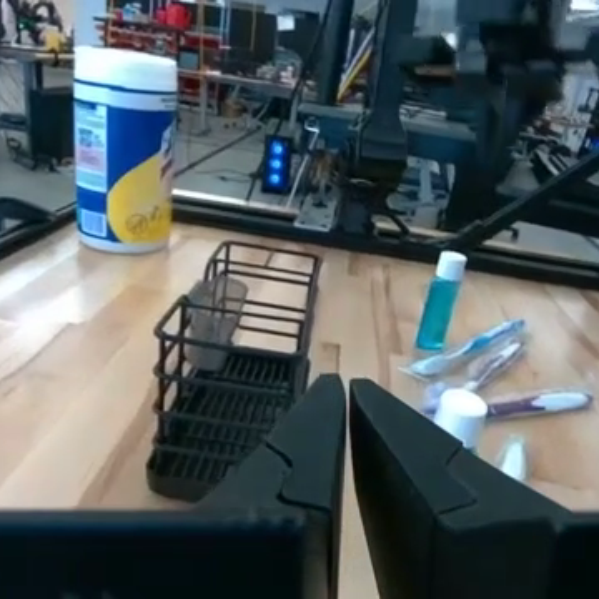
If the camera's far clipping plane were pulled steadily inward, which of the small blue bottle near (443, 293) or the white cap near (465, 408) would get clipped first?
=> the small blue bottle
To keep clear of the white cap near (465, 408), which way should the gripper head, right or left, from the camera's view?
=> left
